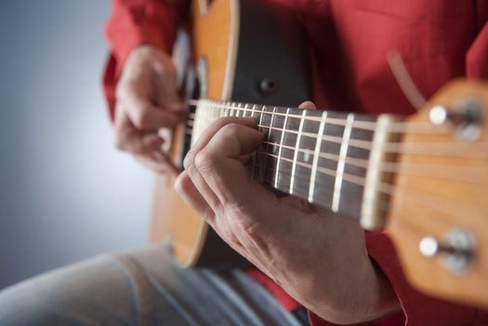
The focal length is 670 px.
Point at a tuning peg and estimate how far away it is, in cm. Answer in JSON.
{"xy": [451, 250], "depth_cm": 27.9}
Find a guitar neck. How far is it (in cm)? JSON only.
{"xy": [317, 156], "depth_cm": 34.3}
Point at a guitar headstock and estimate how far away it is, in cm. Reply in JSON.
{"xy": [445, 196], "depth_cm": 28.2}
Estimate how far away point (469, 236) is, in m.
0.27
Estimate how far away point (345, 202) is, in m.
0.32
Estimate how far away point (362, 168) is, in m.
0.31
